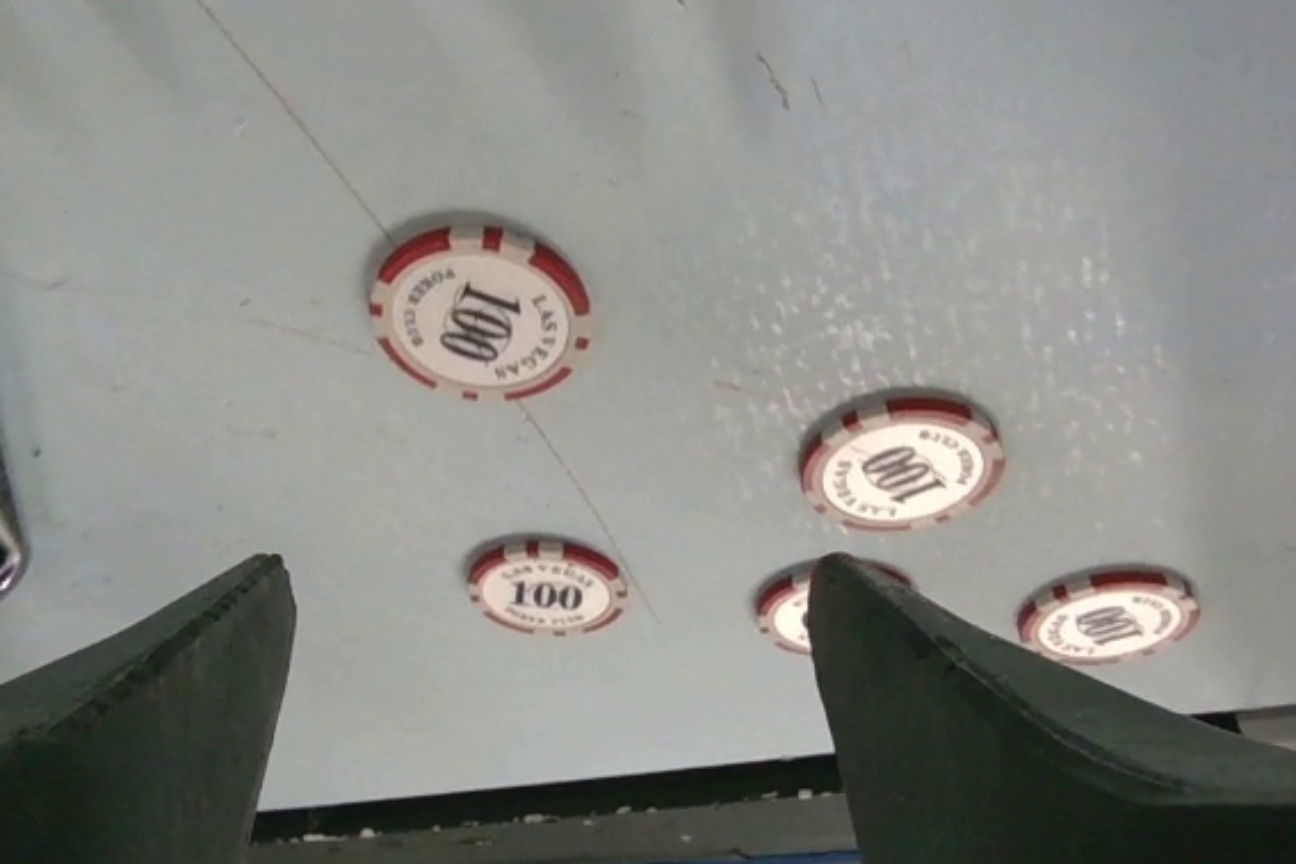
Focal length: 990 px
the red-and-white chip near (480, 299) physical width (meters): 0.039
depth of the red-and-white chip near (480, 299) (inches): 6.8
